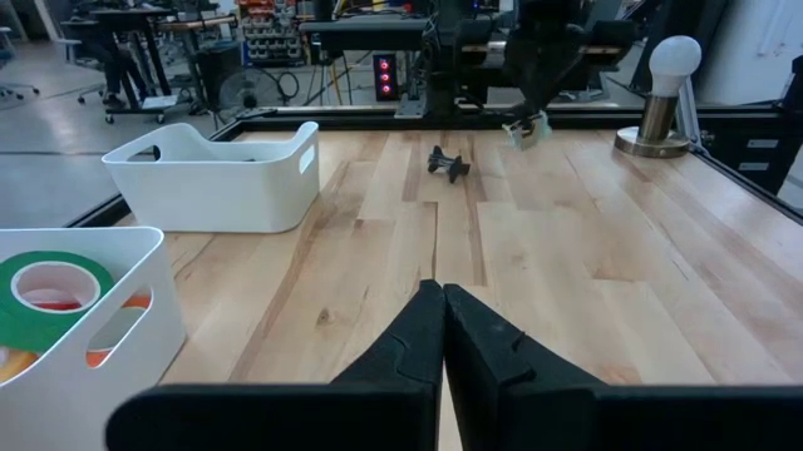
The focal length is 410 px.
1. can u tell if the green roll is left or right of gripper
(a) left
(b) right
a
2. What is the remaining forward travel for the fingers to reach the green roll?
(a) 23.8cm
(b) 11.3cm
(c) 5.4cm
b
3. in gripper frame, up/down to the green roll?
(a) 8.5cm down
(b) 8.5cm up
a
